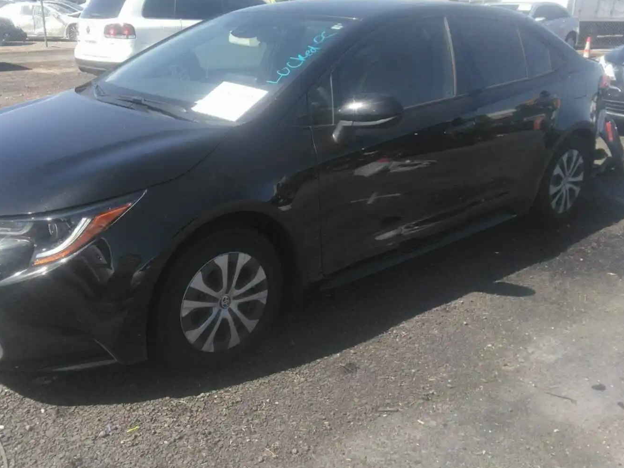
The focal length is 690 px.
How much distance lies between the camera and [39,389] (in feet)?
10.2

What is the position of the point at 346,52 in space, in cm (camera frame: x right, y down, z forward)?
(18, -96, 366)

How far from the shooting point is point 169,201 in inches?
113

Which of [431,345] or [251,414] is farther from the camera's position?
[431,345]

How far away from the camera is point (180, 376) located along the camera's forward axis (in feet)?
10.6

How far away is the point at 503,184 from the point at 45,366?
10.2ft

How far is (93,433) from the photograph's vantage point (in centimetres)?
283

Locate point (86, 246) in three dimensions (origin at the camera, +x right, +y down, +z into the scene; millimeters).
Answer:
(-903, 49, 2700)

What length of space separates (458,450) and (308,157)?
4.88 feet

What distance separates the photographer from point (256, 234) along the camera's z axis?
10.6 feet

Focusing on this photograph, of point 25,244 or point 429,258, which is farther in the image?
point 429,258

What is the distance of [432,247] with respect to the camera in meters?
4.20

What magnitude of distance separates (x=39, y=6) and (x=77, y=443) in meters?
26.9

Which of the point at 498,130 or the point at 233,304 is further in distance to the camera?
the point at 498,130

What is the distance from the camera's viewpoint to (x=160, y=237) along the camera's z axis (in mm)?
2832

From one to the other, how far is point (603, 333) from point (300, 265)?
1.76m

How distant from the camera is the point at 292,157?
330 centimetres

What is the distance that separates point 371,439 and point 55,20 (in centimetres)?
2702

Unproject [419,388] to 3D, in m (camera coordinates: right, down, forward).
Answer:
(0.50, 0.73, 3.28)

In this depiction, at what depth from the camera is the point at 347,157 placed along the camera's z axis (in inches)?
139

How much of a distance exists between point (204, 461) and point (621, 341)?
239 centimetres

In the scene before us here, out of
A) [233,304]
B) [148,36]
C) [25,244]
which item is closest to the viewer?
[25,244]

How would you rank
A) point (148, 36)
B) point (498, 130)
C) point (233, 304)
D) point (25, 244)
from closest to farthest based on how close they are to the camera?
point (25, 244)
point (233, 304)
point (498, 130)
point (148, 36)
